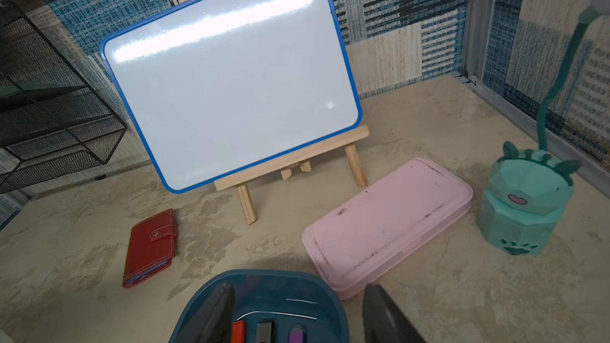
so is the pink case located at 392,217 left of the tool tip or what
no

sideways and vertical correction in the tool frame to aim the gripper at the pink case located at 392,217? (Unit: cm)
right 11.0, down 10.5

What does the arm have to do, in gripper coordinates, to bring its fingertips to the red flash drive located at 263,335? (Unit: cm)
left 3.8, down 18.8, forward 9.6

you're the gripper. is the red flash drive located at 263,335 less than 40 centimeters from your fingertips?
yes

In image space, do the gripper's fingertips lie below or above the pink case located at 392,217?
below

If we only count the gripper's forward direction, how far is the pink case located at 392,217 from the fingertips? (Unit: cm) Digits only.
17.5

